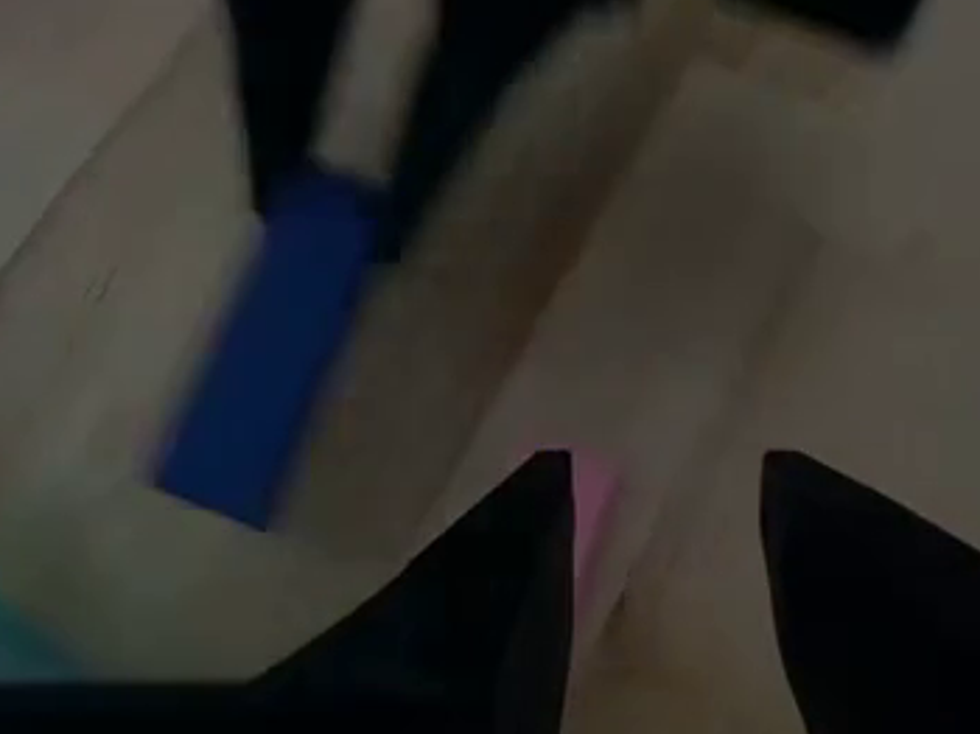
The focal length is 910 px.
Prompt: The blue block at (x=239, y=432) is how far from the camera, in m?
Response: 0.175m

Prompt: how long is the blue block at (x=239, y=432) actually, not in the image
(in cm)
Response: 7.2cm

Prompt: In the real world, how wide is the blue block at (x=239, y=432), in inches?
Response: 0.9in

